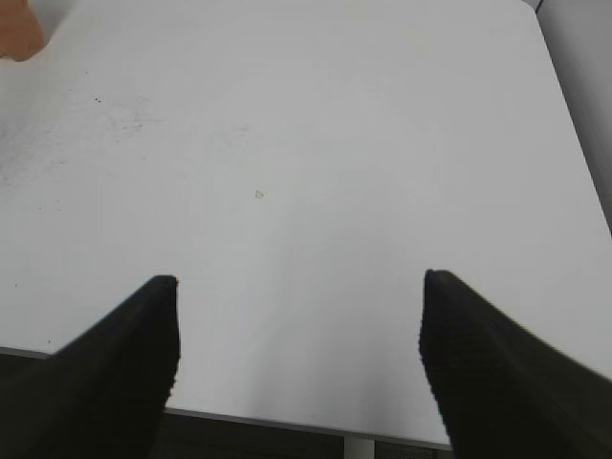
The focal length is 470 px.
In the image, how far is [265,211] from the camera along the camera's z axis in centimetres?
41.3

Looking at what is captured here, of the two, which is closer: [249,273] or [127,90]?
[249,273]

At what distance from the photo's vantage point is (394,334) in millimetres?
355

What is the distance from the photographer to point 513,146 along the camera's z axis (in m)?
0.49

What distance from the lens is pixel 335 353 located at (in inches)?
13.48

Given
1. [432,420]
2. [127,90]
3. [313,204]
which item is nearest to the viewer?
[432,420]

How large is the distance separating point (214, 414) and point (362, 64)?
41.3 cm

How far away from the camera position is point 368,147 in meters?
0.47

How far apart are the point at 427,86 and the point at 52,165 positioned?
399mm

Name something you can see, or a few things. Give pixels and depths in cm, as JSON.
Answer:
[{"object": "bottle", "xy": [16, 34], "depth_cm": 48.6}]

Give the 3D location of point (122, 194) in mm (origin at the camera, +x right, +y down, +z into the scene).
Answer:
(-161, -15, 409)

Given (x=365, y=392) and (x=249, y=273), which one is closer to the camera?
(x=365, y=392)

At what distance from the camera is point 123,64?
1.681ft

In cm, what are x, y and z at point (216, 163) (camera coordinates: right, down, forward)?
(-8.6, -4.6, 44.2)

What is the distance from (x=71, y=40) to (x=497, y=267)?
50.4 cm

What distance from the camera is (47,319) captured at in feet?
1.11

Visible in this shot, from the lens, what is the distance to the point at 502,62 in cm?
58.3

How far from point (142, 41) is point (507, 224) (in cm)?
43.7
